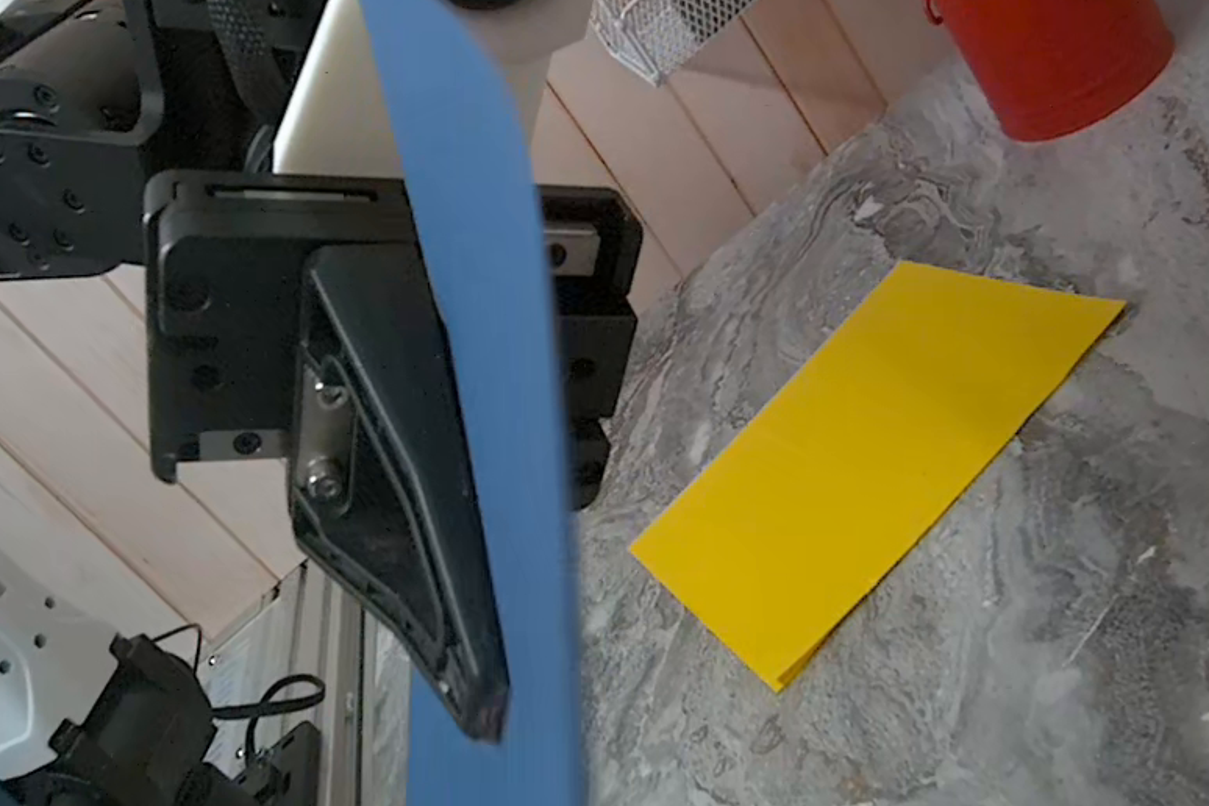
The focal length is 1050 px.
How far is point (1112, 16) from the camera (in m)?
0.517
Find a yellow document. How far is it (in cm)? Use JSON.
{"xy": [892, 419], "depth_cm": 48.4}
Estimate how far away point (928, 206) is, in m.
0.595
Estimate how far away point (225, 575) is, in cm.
85.1
